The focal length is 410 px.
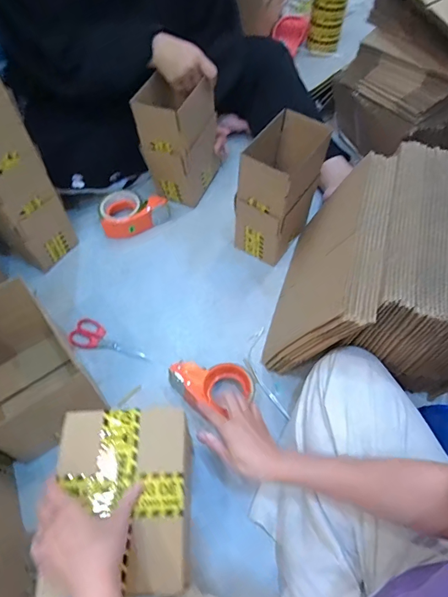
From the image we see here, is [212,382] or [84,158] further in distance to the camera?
[84,158]

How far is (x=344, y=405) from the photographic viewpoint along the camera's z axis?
566 mm

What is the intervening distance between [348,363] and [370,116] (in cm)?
57.6

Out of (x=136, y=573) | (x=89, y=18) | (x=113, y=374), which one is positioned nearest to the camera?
(x=136, y=573)

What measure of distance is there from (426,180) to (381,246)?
159 millimetres

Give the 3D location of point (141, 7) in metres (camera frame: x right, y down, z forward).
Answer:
(-0.172, -0.608, 0.846)

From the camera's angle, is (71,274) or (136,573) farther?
(71,274)

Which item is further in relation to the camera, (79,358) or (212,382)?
(79,358)

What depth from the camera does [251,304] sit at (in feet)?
2.65

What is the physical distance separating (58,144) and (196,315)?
527 mm

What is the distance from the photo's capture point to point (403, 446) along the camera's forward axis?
0.53 meters

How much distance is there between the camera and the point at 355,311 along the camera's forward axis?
0.54 meters

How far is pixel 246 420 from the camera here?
1.854 feet

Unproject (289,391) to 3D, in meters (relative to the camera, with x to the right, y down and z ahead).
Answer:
(0.117, 0.164, 0.719)

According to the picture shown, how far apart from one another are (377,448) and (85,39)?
923 millimetres

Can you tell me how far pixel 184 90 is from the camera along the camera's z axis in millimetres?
801

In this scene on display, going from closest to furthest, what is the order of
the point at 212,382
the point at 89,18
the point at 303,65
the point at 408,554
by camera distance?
the point at 408,554
the point at 212,382
the point at 89,18
the point at 303,65

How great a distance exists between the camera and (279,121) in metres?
0.76

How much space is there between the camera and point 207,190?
982 millimetres

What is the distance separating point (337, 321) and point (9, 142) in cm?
57.2

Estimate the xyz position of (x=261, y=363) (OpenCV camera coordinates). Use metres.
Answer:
(0.069, 0.120, 0.749)

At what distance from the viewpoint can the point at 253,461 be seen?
0.53 metres

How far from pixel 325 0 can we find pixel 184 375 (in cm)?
117.1
